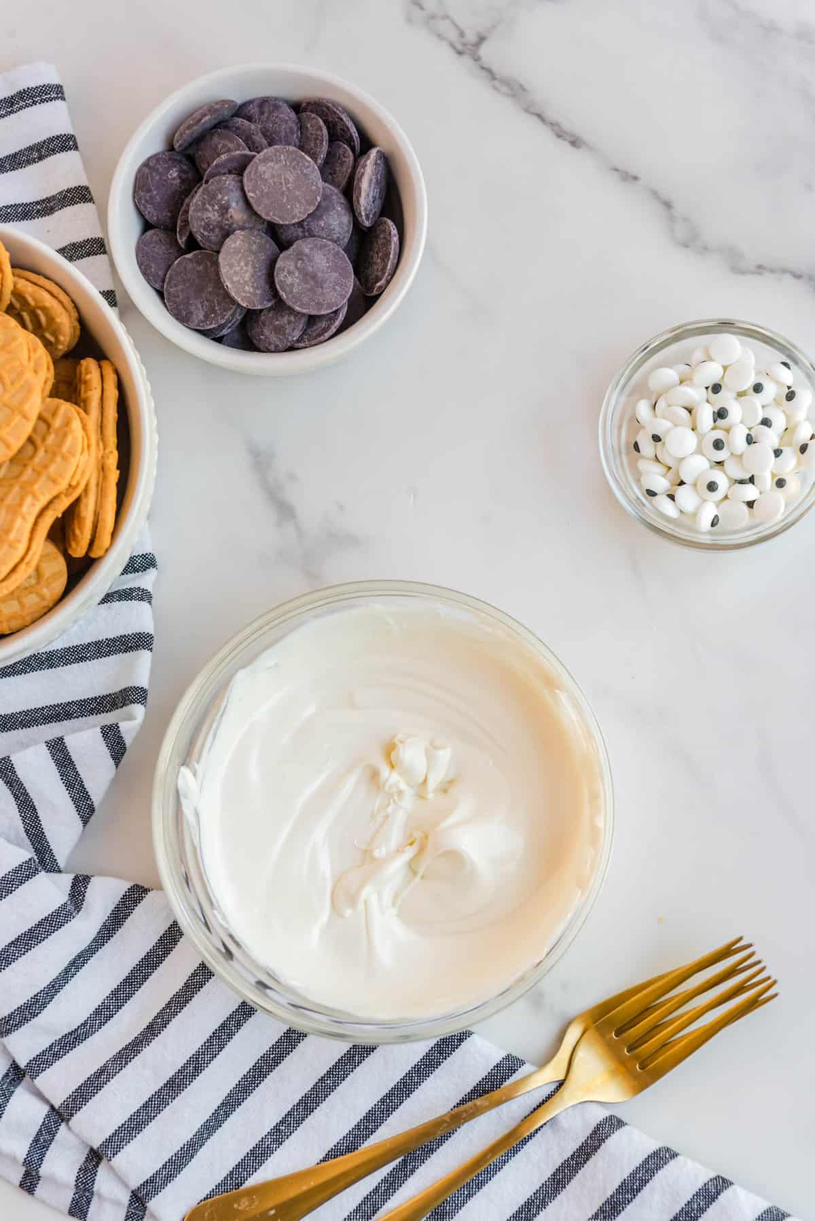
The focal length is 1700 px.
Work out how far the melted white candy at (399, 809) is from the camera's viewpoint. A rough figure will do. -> 61 centimetres
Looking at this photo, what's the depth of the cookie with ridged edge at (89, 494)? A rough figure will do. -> 55 centimetres
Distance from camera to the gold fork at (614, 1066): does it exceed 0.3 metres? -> yes
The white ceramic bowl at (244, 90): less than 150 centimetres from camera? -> yes
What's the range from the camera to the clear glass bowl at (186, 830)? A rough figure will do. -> 61 centimetres
